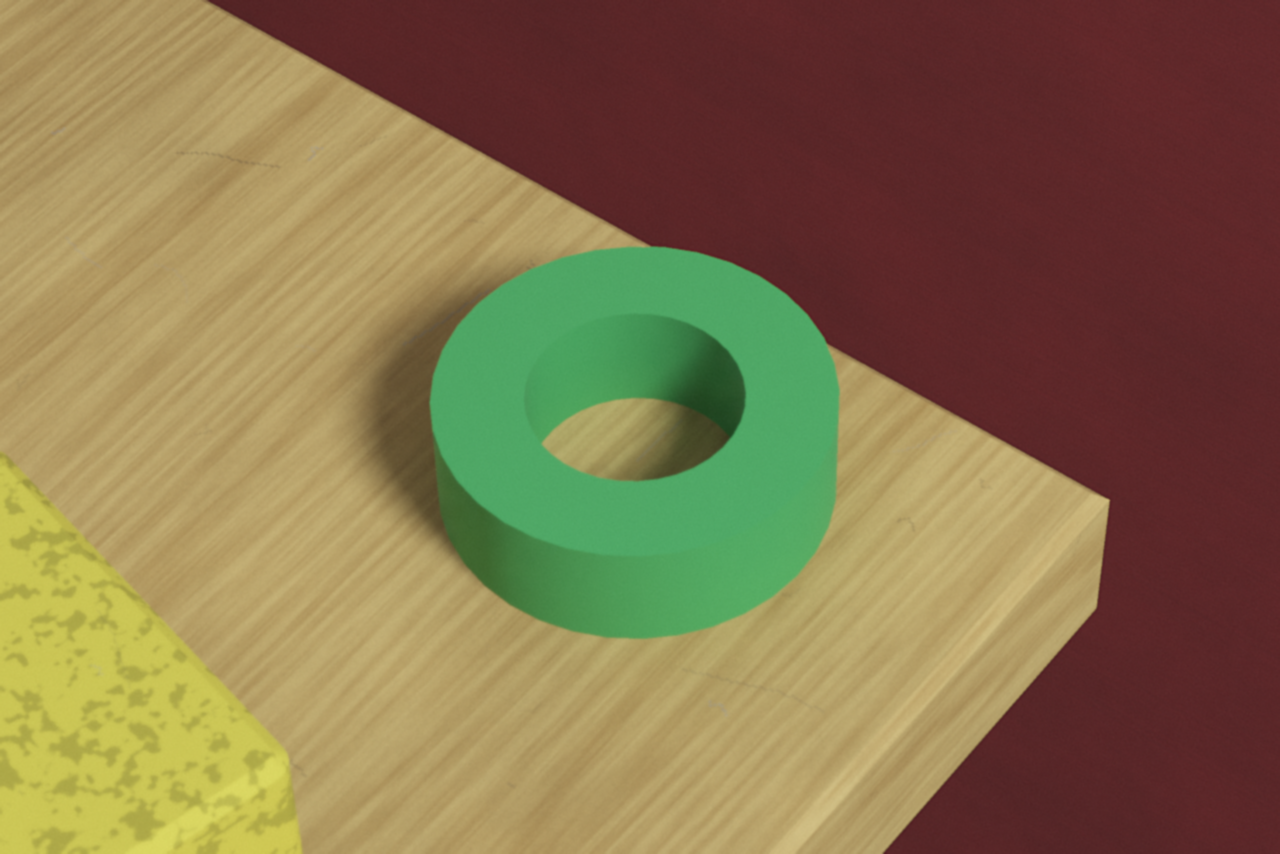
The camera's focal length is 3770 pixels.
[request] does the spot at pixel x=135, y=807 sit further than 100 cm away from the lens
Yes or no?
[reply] no
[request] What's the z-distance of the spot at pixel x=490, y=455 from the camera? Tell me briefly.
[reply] 53.6 cm or so.
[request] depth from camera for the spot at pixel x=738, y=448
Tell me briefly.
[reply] That's 53.6 cm.
